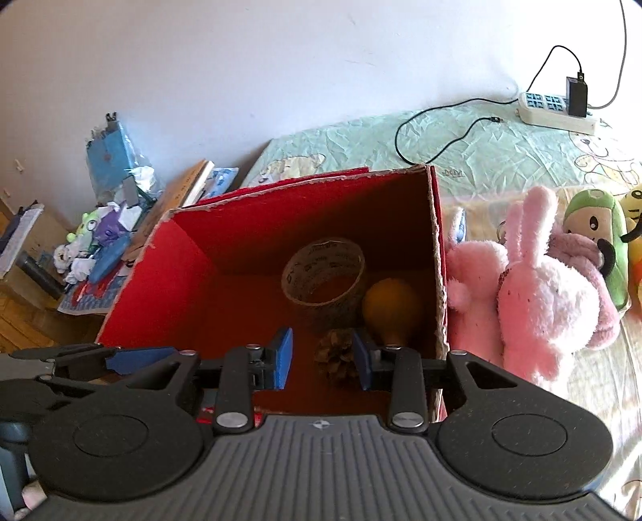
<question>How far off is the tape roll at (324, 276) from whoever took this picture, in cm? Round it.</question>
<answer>34 cm</answer>
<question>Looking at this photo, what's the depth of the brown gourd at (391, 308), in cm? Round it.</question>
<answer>24 cm</answer>
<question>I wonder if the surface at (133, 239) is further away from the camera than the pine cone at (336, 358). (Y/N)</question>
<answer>Y</answer>
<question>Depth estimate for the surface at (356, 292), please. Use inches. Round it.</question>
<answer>10 in</answer>
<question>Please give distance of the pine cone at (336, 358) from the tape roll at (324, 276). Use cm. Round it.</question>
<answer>11 cm</answer>
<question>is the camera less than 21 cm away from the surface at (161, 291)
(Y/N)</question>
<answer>N</answer>
